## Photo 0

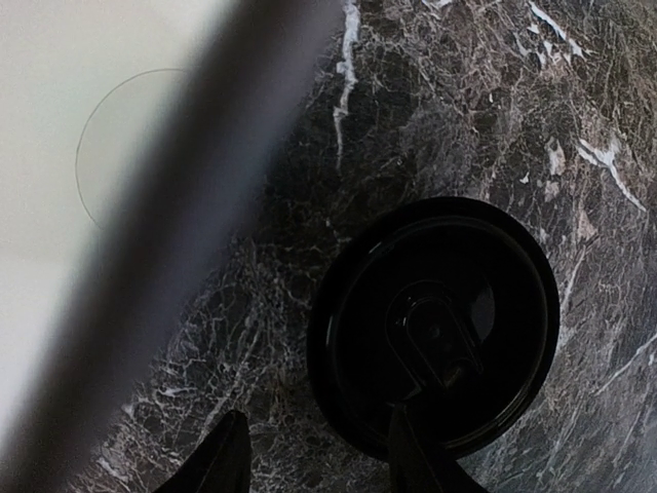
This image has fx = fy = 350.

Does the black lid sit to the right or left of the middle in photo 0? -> Right.
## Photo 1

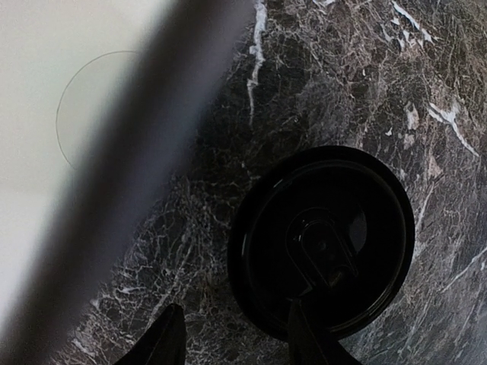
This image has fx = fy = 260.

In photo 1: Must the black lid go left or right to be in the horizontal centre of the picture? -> Left.
